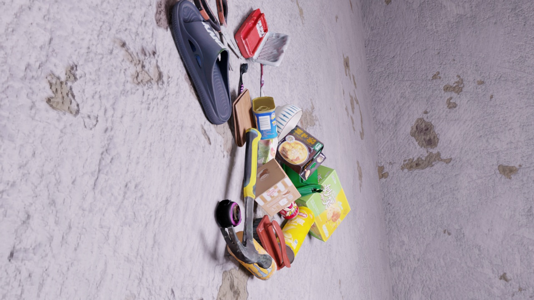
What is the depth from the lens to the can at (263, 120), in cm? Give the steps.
Edge pixels: (262, 96), (268, 139)
Real span across the view ≈ 11.3 cm
Span in pixels = √((268 − 262)² + (139 − 96)²) = 43 px
Focal length ≈ 380 px
Depth = focal length × real span ÷ span in pixels = 380 × 11.3 ÷ 43 = 99.9 cm
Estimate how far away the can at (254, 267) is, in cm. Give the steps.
Edge pixels: (236, 233), (276, 270)
Real span across the view ≈ 12.1 cm
Span in pixels = √((276 − 236)² + (270 − 233)²) = 54 px
Depth = focal length × real span ÷ span in pixels = 380 × 12.1 ÷ 54 = 85.1 cm
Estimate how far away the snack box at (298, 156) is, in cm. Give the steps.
Edge pixels: (283, 137), (319, 166)
Real span across the view ≈ 13.2 cm
Span in pixels = √((319 − 283)² + (166 − 137)²) = 46 px
Depth = focal length × real span ÷ span in pixels = 380 × 13.2 ÷ 46 = 109.0 cm
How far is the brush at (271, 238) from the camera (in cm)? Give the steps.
Edge pixels: (266, 214), (288, 267)
Real span across the view ≈ 14.2 cm
Span in pixels = √((288 − 266)² + (267 − 214)²) = 57 px
Depth = focal length × real span ÷ span in pixels = 380 × 14.2 ÷ 57 = 94.7 cm
